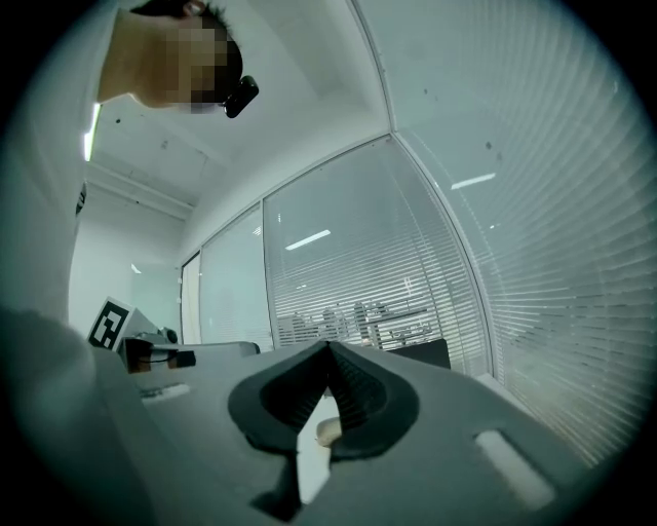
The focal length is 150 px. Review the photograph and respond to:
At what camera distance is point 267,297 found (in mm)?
1099

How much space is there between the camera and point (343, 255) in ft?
3.099

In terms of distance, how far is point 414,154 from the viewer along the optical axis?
0.846 metres

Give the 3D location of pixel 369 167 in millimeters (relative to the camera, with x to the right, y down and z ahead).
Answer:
(303, -713, 1024)

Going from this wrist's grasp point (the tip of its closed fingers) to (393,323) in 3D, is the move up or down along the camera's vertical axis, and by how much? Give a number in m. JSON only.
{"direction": "down", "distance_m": 0.257}

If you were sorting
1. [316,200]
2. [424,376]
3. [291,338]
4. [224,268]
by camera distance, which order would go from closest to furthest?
[424,376] < [291,338] < [316,200] < [224,268]

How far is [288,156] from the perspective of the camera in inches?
56.90

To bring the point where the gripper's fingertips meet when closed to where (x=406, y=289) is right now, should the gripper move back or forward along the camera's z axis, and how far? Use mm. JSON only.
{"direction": "forward", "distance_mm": 651}

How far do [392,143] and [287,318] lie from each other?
5.072 ft

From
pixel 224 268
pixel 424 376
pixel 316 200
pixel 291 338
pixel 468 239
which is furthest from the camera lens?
pixel 224 268

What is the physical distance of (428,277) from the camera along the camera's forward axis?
721mm

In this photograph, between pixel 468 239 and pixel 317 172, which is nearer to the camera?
pixel 468 239

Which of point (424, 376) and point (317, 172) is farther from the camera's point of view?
point (317, 172)

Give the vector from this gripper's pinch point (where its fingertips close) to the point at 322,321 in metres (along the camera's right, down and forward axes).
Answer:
(-0.026, 0.291, 0.789)

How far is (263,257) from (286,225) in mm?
327

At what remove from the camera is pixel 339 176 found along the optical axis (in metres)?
1.114

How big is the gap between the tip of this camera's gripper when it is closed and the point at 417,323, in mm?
787

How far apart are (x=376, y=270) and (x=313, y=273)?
0.396 meters

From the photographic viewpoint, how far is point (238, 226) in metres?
1.509

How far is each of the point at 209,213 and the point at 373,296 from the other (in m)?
2.430

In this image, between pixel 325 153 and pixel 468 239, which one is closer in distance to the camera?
pixel 468 239

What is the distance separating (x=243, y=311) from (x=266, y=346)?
36.7 cm

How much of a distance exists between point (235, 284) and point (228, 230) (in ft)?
2.311

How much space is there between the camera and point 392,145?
99.0 centimetres

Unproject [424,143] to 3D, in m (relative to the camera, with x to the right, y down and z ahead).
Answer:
(0.554, -0.694, 0.671)

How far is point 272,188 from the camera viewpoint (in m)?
1.373

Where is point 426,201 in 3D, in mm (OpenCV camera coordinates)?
(590, -372, 802)
